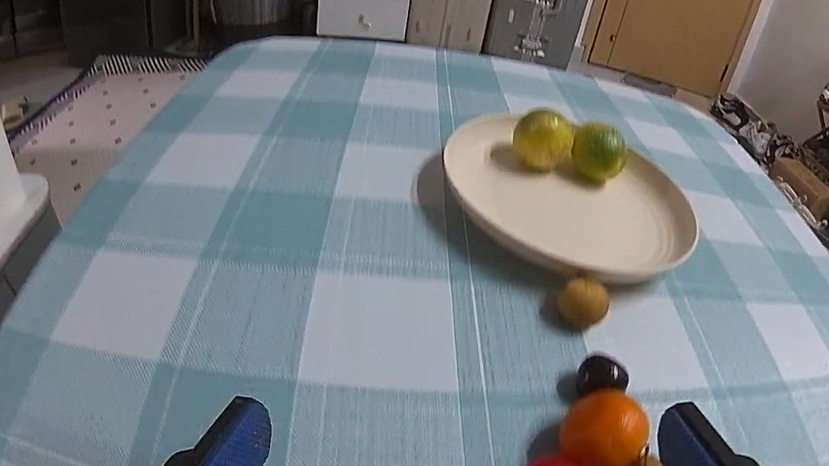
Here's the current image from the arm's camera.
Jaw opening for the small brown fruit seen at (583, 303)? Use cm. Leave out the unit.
3.2

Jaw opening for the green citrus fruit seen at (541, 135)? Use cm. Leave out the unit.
5.5

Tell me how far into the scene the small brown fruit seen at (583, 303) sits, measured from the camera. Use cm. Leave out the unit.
28.1

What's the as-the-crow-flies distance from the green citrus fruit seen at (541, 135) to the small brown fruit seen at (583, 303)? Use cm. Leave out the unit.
16.9

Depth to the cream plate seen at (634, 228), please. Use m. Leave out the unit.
0.384

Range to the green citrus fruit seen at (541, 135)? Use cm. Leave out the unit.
38.4

